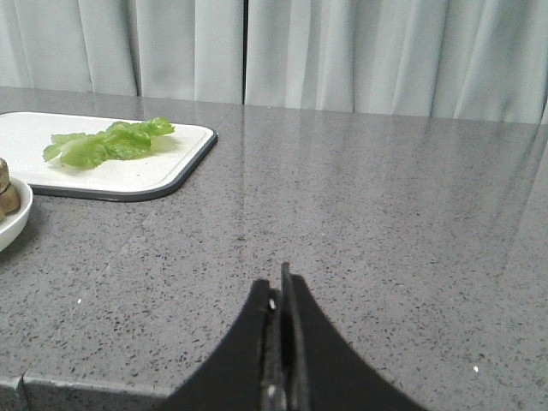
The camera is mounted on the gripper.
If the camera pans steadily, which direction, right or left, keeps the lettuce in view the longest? left
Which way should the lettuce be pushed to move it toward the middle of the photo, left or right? right
